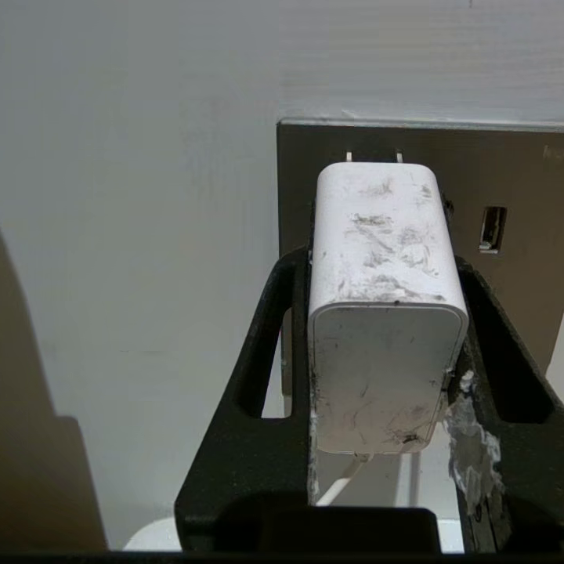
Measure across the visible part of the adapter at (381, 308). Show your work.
Real span ≈ 2.8 cm
Endpoints: (309, 308), (466, 308)
Apparent span = 466 - 309 = 157 px
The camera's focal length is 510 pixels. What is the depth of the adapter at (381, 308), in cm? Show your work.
Distance from the camera = focal length * real span / apparent span = 510 * 2.8 / 157 = 9.1 cm
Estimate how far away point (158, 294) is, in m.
0.176
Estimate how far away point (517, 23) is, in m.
0.133
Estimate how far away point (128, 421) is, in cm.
20.1
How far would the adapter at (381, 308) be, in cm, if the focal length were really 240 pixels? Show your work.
Distance from the camera = focal length * real span / apparent span = 240 * 2.8 / 157 = 4.3 cm
